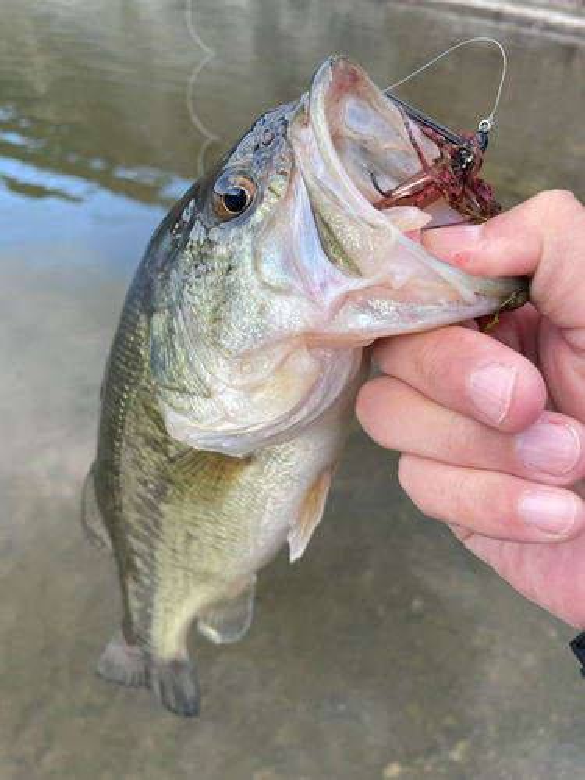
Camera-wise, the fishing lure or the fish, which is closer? The fishing lure.
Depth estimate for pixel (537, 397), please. 12.1 cm.
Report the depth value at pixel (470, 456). 14.3 cm.
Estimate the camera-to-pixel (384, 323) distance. 12.6 cm.
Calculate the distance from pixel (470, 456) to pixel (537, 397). 2.9 cm.
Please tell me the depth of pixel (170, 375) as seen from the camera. 17.1 cm.
